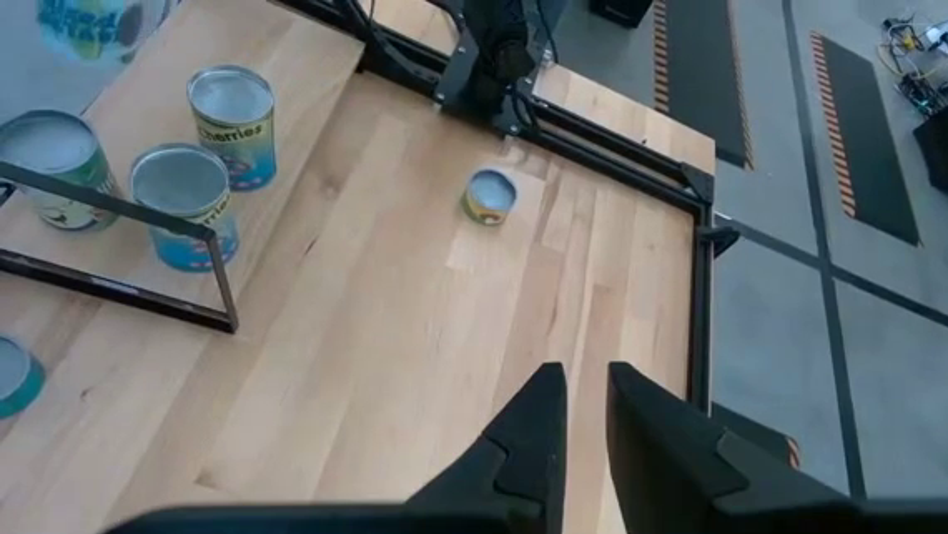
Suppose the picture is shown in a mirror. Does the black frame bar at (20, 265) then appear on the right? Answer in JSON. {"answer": "yes"}
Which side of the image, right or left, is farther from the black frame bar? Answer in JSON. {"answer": "right"}
